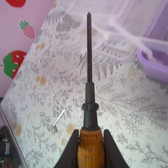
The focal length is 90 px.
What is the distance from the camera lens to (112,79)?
0.790 feet

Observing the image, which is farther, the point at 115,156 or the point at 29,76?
the point at 29,76

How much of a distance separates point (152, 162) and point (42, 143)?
0.297 meters

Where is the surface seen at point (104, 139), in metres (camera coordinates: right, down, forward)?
(0.016, 0.041, 0.075)

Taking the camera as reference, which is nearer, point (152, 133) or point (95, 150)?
point (95, 150)

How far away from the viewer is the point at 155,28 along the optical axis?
0.516 feet

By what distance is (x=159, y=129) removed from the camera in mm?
166

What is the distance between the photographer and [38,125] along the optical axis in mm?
344

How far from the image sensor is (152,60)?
5.50 inches

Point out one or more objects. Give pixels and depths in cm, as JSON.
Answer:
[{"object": "screwdriver", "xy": [89, 50], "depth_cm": 10.7}]

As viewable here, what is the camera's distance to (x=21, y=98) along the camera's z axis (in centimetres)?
45.4

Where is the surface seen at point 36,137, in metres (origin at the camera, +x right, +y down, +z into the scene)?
(-0.158, 0.168, 0.336)

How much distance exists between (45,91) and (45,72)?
0.078 metres

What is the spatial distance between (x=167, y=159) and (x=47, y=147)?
29.7 centimetres

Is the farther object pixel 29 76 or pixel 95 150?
pixel 29 76

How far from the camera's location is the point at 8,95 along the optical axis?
52.8 centimetres

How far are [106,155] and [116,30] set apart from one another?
14.6cm

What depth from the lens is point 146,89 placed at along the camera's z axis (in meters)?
0.193
